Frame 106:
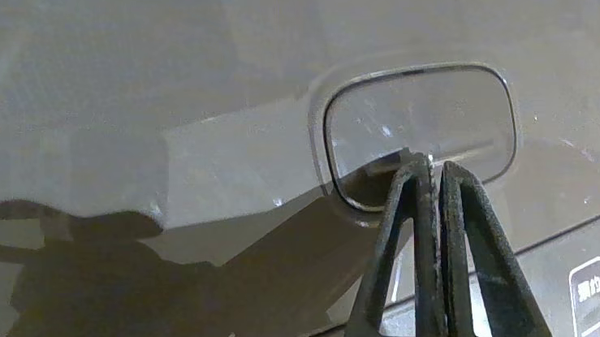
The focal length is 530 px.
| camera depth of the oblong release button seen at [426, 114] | 0.132m |
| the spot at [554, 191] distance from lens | 0.149m |
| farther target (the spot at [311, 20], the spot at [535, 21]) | The spot at [535, 21] |
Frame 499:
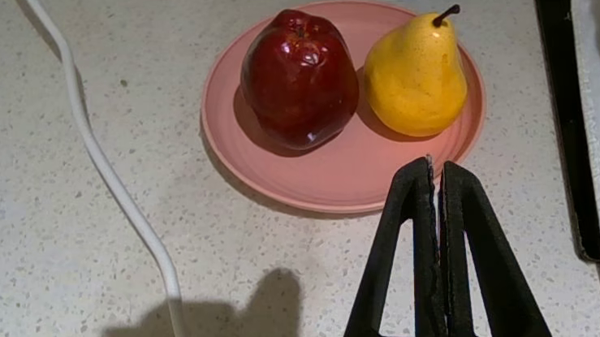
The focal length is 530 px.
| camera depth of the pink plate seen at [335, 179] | 0.335m |
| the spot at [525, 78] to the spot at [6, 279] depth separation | 0.054m |
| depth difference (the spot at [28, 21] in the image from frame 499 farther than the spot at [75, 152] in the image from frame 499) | 0.080m |
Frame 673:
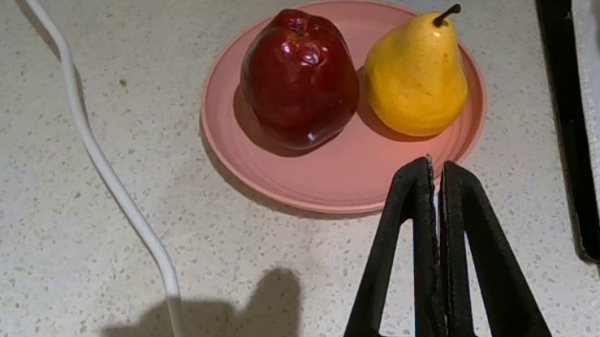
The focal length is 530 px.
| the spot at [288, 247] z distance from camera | 0.312m |
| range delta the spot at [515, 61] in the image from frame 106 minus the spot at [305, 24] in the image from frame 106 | 0.023m |
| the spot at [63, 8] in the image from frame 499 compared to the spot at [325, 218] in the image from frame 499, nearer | The spot at [325, 218] in the image from frame 499 |
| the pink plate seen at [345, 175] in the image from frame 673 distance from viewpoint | 0.334m |
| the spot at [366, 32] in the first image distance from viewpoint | 0.126m |
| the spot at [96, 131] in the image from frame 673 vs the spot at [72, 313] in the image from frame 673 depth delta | 0.075m |
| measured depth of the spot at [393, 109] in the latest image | 0.332m |
